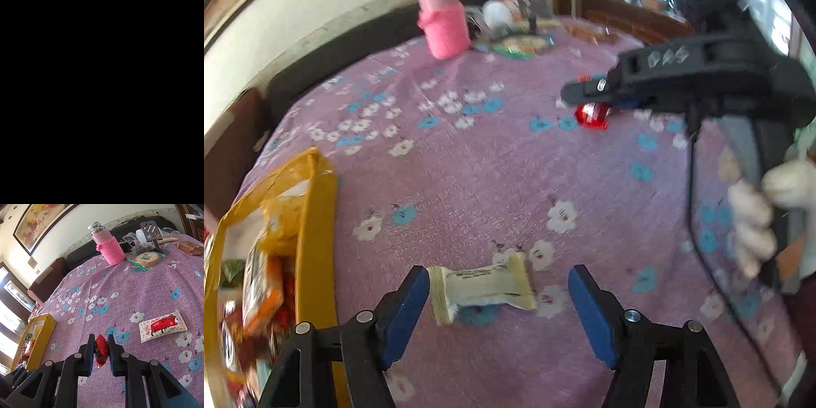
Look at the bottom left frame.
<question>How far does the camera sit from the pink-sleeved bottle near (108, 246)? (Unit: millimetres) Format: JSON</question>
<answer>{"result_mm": 296}</answer>
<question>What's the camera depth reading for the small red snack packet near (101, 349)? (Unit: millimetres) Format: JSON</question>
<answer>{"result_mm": 96}</answer>
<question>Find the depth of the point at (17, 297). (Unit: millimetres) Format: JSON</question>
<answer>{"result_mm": 2271}</answer>
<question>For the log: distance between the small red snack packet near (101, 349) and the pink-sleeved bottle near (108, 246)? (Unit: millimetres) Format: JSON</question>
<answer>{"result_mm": 326}</answer>
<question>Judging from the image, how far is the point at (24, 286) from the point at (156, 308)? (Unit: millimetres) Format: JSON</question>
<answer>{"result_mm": 3720}</answer>
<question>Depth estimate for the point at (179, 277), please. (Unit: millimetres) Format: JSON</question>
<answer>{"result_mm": 152}</answer>
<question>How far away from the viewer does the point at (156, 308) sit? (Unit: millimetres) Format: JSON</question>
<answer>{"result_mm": 151}</answer>
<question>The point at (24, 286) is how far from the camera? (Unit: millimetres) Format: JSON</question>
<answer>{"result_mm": 2527}</answer>
